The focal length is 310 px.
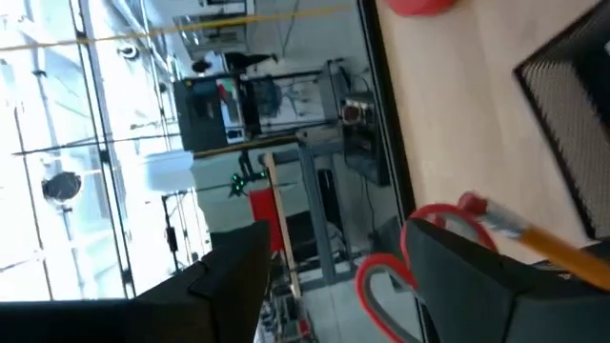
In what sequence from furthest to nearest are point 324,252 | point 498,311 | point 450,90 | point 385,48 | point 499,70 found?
point 324,252
point 385,48
point 450,90
point 499,70
point 498,311

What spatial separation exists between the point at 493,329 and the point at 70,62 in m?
3.602

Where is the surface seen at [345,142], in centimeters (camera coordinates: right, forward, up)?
(30.1, 245.4, 26.5)

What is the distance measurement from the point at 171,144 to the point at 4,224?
1.379m

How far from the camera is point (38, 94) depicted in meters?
2.610

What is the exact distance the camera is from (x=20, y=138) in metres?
2.518

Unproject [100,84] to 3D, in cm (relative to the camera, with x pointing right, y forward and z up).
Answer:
(-191.1, 282.2, 84.6)

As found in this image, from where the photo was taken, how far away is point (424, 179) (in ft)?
1.261

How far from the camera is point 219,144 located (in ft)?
7.931

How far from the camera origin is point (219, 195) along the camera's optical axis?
2.772 meters

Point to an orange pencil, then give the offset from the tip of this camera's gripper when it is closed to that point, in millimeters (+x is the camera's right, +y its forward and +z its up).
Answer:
[548,244], offset (74, -3, -5)

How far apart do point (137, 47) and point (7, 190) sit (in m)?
1.643

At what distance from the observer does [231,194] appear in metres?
2.788

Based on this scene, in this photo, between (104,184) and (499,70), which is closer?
(499,70)

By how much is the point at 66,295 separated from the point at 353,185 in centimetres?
264.0

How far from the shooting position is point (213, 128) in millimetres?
2411

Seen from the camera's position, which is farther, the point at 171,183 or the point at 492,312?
the point at 171,183

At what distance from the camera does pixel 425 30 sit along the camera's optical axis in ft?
1.085
